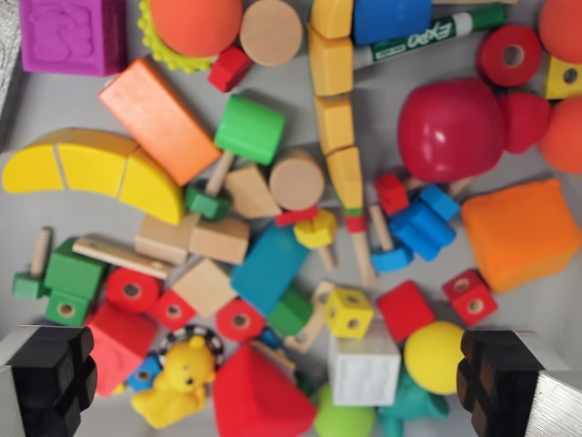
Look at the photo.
[INFO] green marker pixel: (x=436, y=35)
[INFO] range to the white cube @ (x=364, y=369) (millimeters): 410
[INFO] the yellow bear @ (x=182, y=378) depth (millimeters): 418
